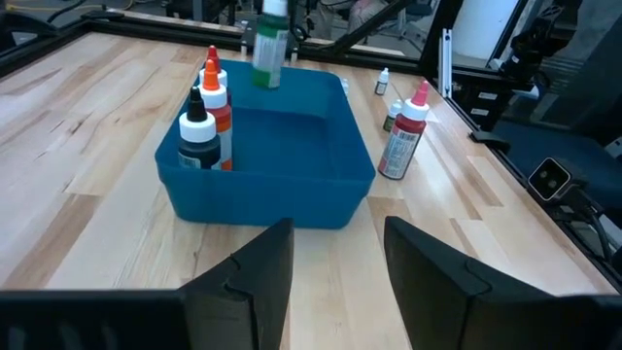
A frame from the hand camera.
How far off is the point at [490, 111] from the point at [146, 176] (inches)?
31.8 in.
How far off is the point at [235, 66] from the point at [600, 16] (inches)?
71.2 in.
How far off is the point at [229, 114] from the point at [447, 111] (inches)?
17.9 in.
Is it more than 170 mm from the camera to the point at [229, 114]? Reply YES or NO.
YES.
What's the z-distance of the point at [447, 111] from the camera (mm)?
603 mm.
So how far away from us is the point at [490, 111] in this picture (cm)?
80.5 cm.
